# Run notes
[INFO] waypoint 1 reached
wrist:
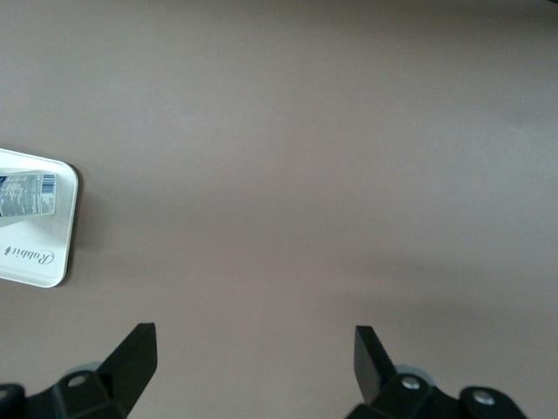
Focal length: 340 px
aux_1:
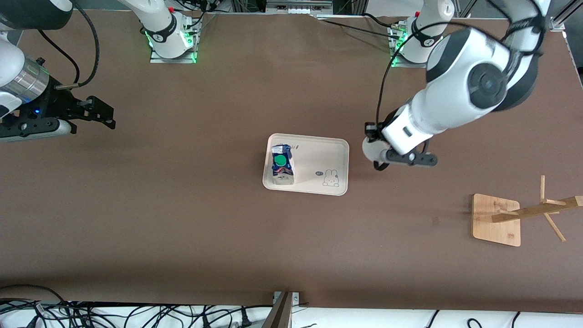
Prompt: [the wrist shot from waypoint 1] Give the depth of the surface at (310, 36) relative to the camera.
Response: 519 millimetres

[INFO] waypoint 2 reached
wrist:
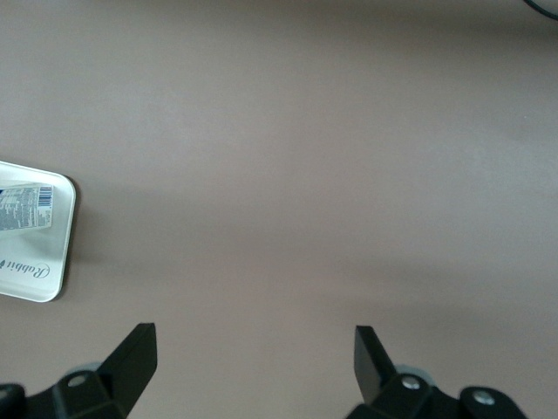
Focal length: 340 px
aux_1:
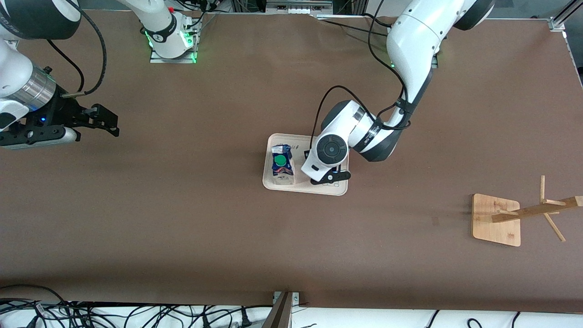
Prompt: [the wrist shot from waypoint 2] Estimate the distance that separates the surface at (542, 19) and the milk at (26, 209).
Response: 822 millimetres

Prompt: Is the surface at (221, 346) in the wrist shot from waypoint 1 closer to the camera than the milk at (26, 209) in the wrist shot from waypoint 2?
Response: No

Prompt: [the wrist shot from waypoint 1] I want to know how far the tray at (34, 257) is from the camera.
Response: 578 millimetres

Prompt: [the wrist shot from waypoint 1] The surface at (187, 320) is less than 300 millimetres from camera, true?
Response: No

